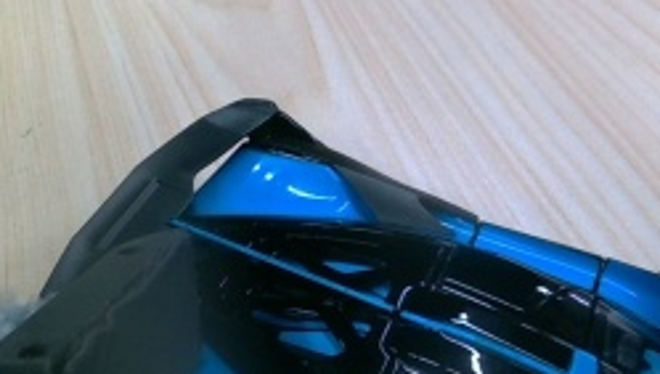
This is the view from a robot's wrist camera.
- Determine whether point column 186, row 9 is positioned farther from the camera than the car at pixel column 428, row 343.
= yep
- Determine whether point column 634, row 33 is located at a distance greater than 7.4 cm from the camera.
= yep
